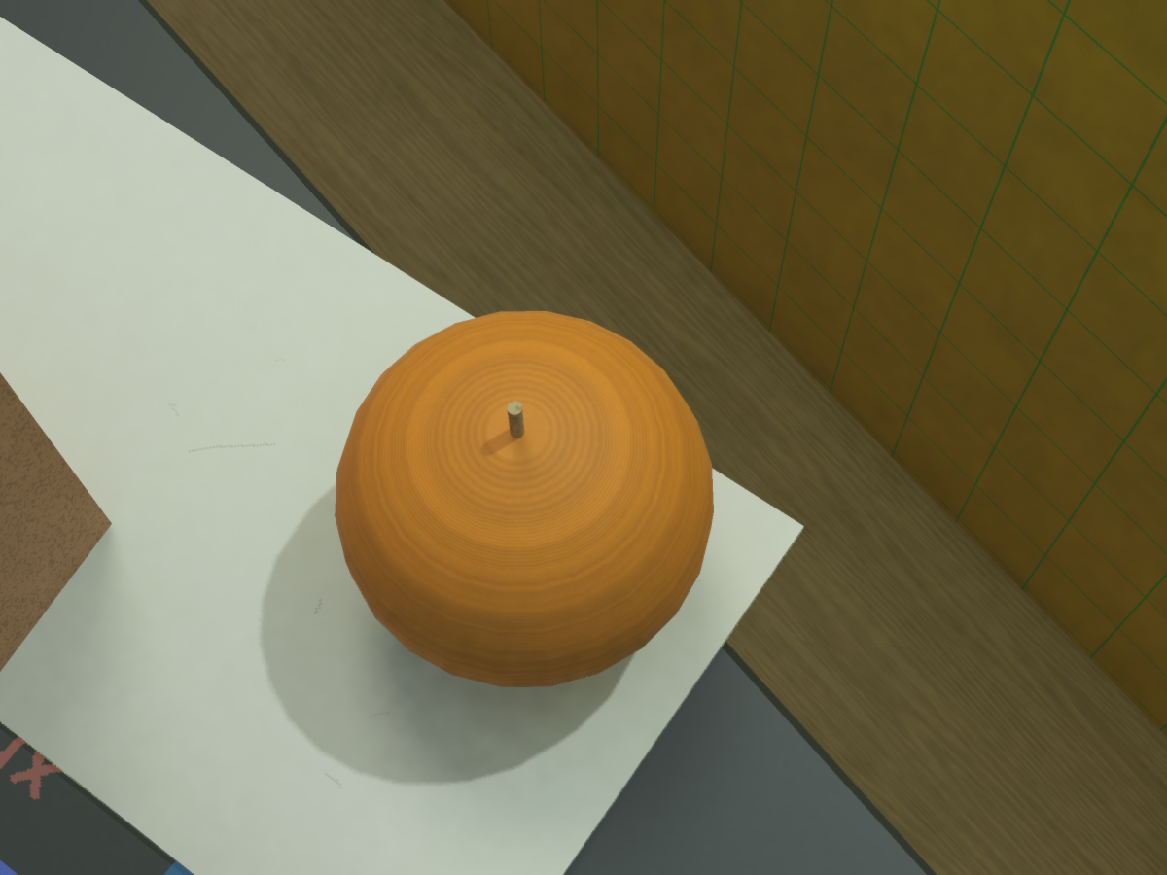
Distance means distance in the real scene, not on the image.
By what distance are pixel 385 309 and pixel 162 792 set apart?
0.111 m

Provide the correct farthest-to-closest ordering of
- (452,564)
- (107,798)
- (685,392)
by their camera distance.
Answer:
(685,392) → (107,798) → (452,564)

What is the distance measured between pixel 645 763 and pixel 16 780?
0.402ft

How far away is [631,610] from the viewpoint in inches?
12.42

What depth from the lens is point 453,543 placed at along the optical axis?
12.07 inches

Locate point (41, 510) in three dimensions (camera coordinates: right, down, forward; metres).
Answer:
(-0.102, 0.014, 0.341)

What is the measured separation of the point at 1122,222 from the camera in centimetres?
75.1

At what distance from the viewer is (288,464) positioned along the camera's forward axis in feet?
1.235

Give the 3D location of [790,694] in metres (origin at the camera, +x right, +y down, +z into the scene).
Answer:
(0.120, 0.150, 1.057)

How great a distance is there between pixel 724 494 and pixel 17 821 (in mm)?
155

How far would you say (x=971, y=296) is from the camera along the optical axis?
2.949 feet

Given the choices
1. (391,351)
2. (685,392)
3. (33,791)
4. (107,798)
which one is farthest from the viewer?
(685,392)

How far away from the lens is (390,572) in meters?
0.315

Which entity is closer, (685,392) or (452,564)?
(452,564)

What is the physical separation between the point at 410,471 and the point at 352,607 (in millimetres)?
63

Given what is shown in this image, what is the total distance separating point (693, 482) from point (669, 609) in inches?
0.92

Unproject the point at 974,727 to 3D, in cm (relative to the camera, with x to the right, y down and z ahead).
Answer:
(22.6, 16.8, 104.8)

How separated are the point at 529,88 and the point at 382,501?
0.938 meters

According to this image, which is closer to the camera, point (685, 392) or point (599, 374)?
point (599, 374)

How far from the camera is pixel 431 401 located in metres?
0.314

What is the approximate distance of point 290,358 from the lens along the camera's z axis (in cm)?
38.6

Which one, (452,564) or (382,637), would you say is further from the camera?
(382,637)

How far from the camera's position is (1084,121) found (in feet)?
2.388
